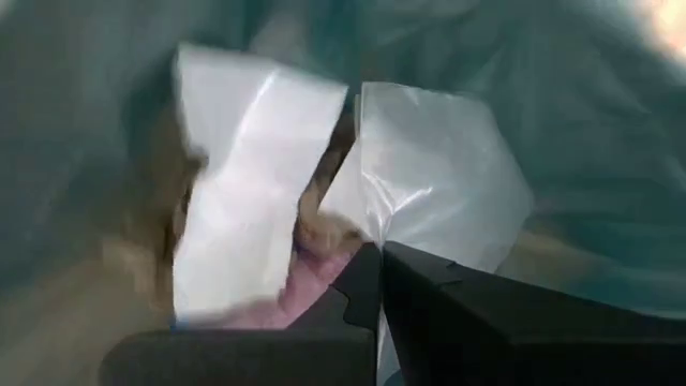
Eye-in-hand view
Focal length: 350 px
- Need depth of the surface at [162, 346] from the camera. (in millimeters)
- 33 millimeters
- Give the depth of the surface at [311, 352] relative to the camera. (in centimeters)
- 3.4 centimeters
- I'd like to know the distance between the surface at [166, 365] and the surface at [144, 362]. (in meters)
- 0.002 meters
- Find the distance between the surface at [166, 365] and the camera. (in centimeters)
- 3.4 centimeters
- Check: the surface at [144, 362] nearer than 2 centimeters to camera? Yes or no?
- No
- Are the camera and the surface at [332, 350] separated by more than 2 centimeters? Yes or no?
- Yes
